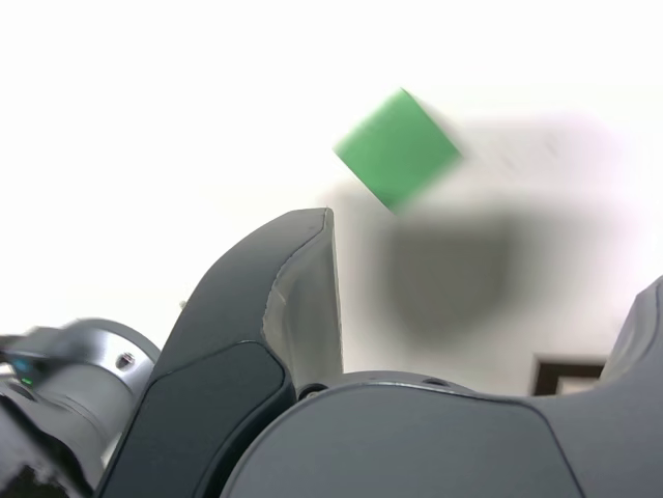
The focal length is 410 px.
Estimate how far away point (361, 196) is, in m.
0.229
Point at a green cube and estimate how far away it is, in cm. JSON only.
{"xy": [397, 150], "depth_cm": 17.8}
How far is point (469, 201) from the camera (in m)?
0.221
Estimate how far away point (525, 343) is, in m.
0.252
